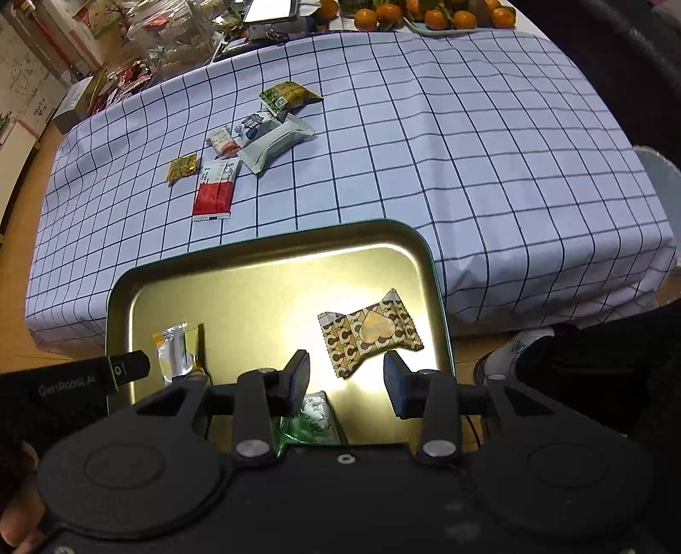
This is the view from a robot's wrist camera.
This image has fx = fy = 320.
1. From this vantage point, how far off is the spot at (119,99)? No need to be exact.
About 40 centimetres from the camera.
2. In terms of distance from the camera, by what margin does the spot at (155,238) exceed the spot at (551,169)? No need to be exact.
Around 5 centimetres deeper.
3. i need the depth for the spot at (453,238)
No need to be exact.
Maybe 27 centimetres.
